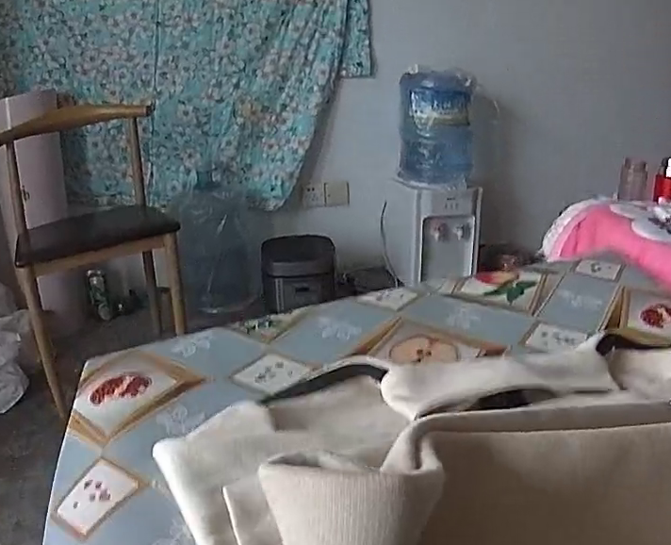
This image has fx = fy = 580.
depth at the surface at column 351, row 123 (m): 2.0
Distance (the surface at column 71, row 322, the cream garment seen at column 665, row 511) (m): 1.8
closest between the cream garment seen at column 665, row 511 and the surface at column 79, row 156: cream garment seen at column 665, row 511
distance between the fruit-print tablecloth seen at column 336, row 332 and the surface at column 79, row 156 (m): 1.5
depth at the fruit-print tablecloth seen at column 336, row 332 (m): 0.6
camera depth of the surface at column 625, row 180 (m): 1.3
